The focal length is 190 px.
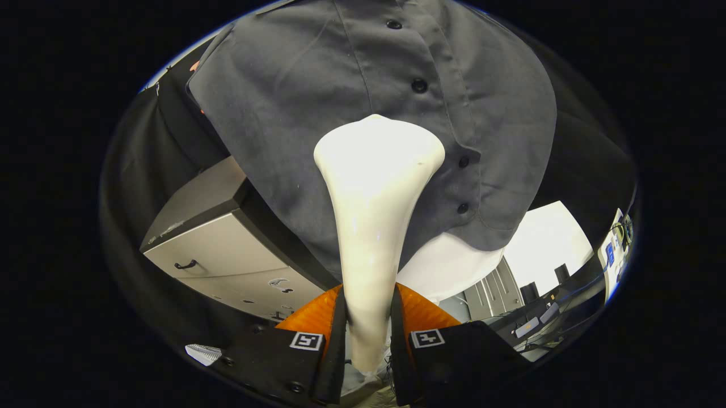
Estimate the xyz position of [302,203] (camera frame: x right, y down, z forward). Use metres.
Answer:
(-0.068, -0.010, 0.186)

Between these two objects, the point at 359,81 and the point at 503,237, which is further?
the point at 503,237

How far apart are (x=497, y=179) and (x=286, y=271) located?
0.38 metres

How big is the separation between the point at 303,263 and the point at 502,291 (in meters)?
0.69

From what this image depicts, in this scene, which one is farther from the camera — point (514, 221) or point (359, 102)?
point (514, 221)

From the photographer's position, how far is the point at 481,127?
0.16 m

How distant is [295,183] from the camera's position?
174 mm

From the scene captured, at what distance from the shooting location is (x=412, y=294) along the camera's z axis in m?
0.12

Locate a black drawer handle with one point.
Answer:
[190,264]

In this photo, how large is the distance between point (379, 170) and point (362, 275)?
0.08 m

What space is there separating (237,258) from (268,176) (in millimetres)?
202

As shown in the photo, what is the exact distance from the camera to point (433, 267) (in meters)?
0.30

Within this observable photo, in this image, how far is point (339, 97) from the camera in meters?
0.13

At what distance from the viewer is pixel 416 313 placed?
3.59 inches

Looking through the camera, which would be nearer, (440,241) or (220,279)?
(440,241)

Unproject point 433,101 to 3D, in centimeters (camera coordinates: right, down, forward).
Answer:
(6.4, -12.1, 14.0)

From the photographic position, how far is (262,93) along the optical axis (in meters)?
0.11

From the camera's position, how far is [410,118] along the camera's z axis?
0.499 feet
